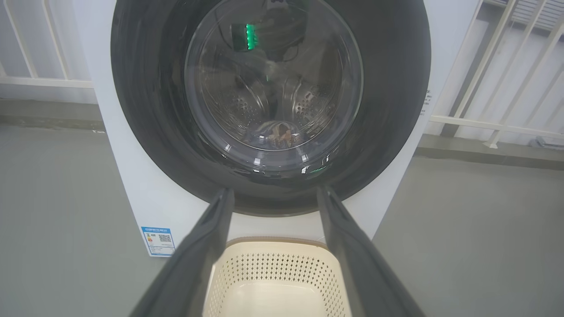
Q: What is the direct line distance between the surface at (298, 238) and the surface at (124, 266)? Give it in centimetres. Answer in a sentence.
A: In the real scene, the surface at (298, 238) and the surface at (124, 266) are separated by 45.0 centimetres, point to point.
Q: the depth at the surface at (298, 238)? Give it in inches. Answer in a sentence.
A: Along the camera's viewing axis, the surface at (298, 238) is 20.6 inches out.
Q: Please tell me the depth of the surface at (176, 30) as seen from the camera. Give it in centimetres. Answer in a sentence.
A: The camera sees the surface at (176, 30) at a depth of 29.2 centimetres.
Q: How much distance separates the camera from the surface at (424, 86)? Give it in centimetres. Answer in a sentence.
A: The distance between the lens and the surface at (424, 86) is 32.6 centimetres.
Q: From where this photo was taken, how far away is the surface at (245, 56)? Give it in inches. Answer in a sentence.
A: Looking through the camera, the surface at (245, 56) is about 13.1 inches away.
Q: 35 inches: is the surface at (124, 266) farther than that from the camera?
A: No
